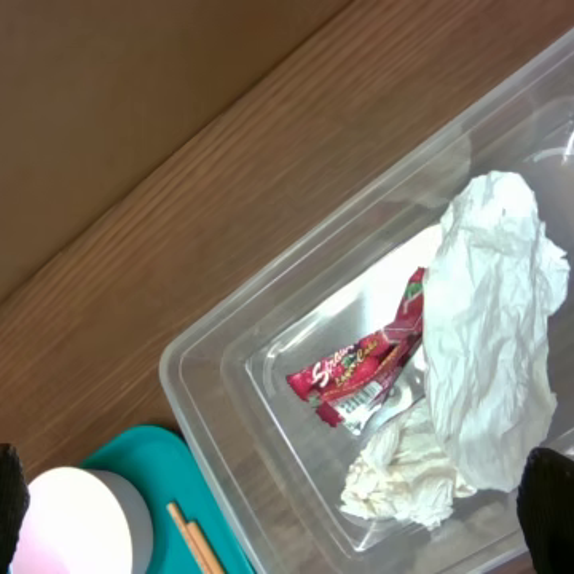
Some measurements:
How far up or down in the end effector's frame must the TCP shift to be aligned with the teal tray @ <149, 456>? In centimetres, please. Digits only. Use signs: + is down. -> 23.7
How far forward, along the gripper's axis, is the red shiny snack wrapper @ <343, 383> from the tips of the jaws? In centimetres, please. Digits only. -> 20.4
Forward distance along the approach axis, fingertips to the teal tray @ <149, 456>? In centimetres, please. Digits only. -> 25.8
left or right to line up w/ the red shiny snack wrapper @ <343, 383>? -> right
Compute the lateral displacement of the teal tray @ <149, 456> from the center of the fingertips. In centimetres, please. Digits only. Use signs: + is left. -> 10.2
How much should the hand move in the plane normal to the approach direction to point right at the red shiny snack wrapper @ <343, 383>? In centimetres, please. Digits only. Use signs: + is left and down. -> [-4.6, 12.4]
